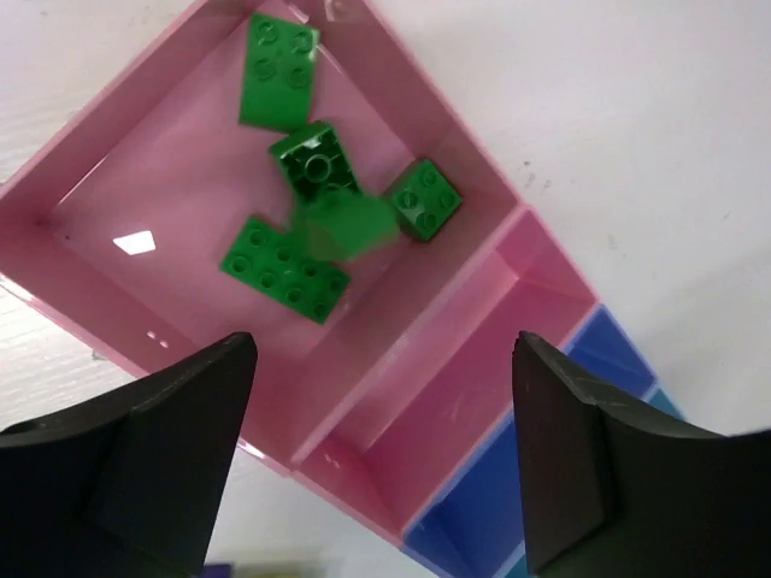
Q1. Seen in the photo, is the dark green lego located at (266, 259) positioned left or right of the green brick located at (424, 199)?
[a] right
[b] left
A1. [b] left

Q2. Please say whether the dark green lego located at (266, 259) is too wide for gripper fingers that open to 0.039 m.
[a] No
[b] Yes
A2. [a] No

